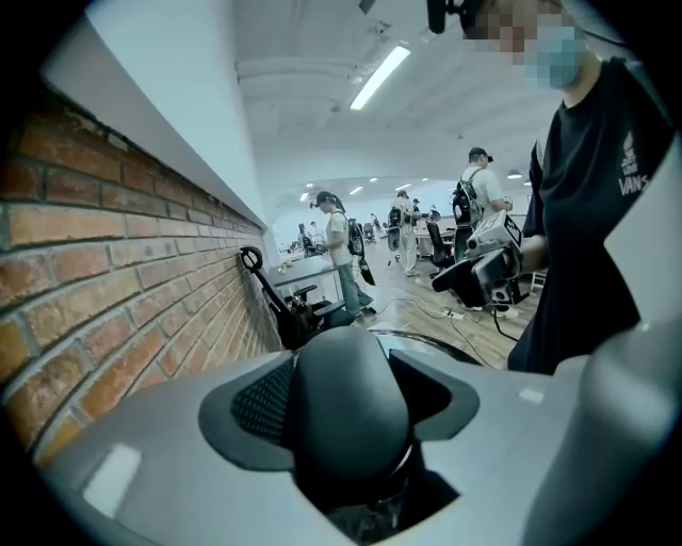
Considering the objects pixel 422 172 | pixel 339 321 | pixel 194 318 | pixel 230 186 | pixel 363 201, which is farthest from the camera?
pixel 363 201

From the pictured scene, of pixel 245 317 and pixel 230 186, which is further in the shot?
pixel 245 317

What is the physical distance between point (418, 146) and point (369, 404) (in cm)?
443.2

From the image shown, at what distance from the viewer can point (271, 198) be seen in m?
2.53

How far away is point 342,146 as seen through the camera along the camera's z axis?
253.7 centimetres

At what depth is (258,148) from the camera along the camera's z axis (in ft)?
7.10

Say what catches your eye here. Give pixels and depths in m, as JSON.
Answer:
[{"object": "lid knob", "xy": [351, 405], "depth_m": 0.072}]

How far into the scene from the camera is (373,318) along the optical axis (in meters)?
2.15

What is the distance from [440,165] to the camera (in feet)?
10.30

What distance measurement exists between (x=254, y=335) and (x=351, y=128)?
3.59 meters

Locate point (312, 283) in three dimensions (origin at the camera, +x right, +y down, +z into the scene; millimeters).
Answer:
(-360, 109, 2095)

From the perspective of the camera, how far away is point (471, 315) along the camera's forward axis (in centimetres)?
171.0

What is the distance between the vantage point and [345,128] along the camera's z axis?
2409 millimetres

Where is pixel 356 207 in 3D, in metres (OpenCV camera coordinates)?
(0.473, -1.951, 4.415)

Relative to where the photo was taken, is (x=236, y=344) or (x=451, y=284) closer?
(x=451, y=284)

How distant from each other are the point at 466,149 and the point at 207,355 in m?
6.02

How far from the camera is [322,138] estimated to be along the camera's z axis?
7.834ft

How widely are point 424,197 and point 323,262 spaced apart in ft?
13.06
